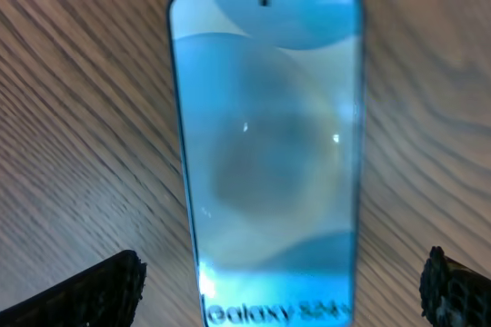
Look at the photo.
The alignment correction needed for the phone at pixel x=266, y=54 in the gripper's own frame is 7 mm left and 60 mm up.
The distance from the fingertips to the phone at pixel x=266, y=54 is 81 mm.
